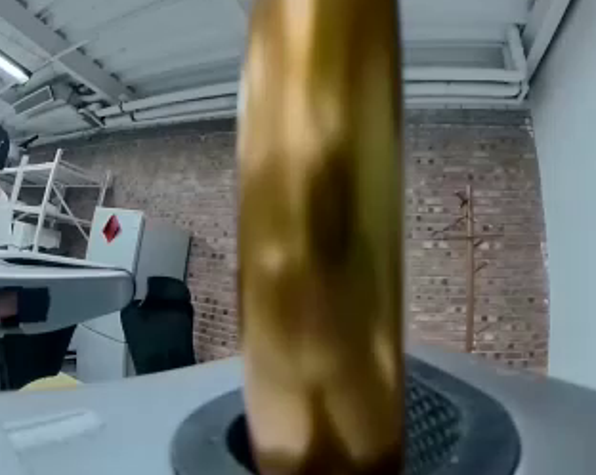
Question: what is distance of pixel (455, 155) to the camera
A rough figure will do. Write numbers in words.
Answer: one hundred sixty-three centimetres

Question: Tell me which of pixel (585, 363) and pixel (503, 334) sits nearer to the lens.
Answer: pixel (585, 363)

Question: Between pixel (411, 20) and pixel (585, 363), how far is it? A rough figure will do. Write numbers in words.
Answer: two hundred eleven centimetres

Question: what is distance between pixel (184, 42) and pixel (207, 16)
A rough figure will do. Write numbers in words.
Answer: thirty-nine centimetres

